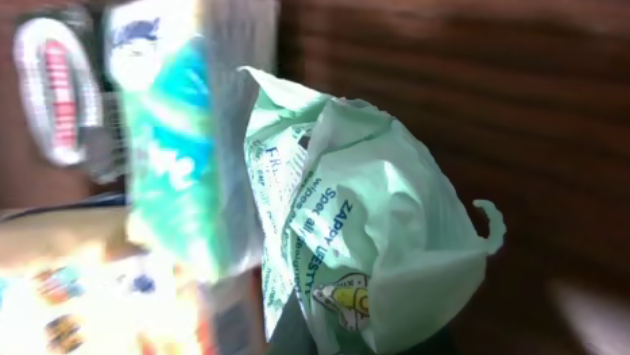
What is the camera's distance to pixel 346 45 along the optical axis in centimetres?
10.9

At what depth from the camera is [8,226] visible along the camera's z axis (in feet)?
0.56

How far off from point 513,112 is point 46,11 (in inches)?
6.50

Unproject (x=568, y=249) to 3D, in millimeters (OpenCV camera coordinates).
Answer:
(52, 15, 86)

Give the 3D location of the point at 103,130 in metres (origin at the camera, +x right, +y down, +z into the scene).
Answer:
(-0.074, -0.017, 0.157)

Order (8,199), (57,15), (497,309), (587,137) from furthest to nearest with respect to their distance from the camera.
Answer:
(8,199) > (57,15) > (497,309) > (587,137)

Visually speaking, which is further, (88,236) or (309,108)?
(88,236)

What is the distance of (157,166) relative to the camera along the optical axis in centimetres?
11.5

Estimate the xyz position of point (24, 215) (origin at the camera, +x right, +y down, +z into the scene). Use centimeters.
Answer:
(-11.0, 1.4, 17.4)

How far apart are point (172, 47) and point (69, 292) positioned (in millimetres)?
111

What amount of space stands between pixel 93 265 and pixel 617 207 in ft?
0.53

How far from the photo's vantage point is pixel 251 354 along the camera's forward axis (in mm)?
145

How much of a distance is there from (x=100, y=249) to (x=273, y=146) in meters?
0.11

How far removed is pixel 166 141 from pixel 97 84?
0.06 metres

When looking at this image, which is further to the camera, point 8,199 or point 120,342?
point 8,199

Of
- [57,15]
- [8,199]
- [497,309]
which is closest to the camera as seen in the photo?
[497,309]

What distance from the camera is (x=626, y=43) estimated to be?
2.82 inches

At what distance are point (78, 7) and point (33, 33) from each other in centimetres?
3.4

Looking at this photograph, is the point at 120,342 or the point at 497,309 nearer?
the point at 497,309

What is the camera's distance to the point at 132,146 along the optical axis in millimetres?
121

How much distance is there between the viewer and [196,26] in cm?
10.0

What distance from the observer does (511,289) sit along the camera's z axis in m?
0.10

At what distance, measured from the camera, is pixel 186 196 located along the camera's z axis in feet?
0.36
